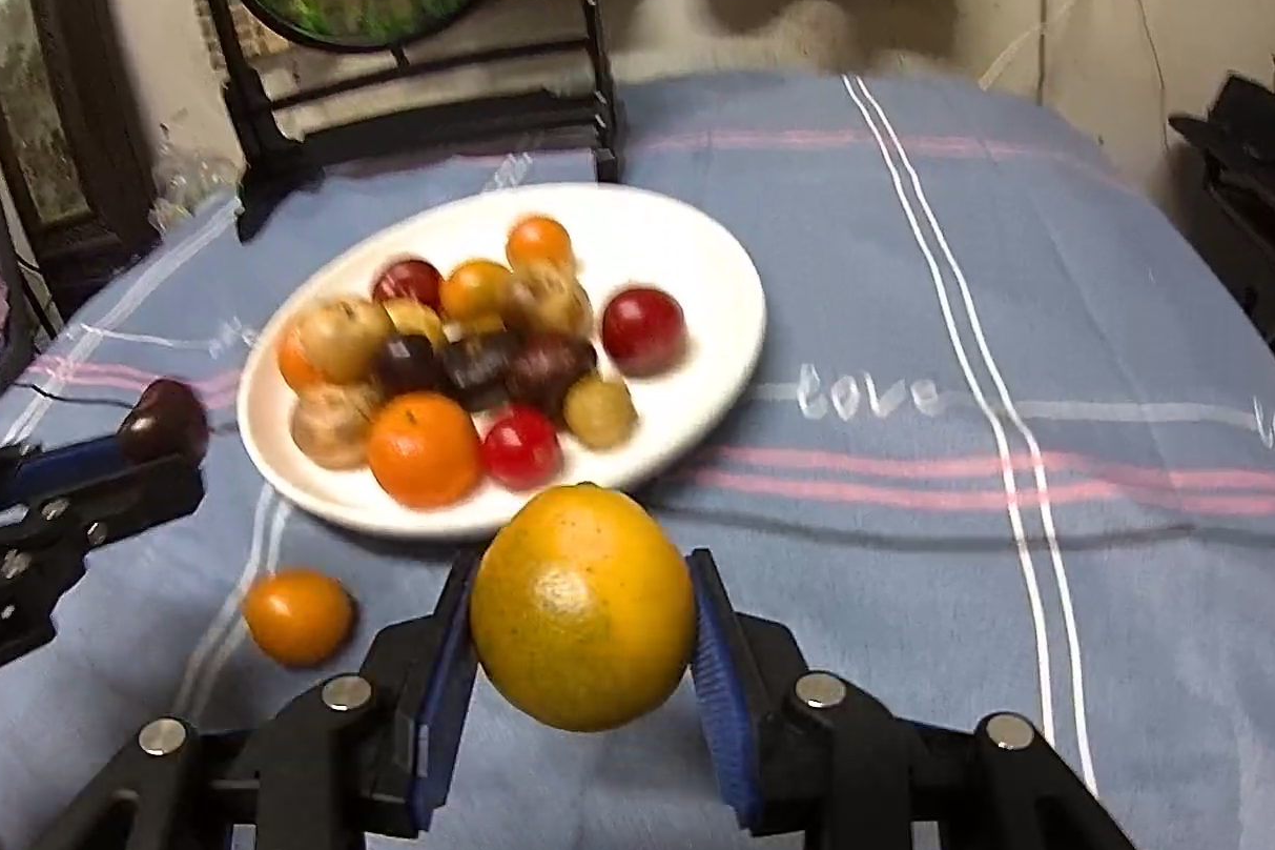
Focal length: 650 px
Q1. Printing this photo line by line beginning at the top, would the yellow fruit near [580, 590] start printing later than the red fruit near [644, 334]?
A1. Yes

Q2. In a depth map from this camera where larger values mean farther, would the red fruit near [644, 334] have a larger value than the yellow fruit near [580, 590]?
A2. Yes

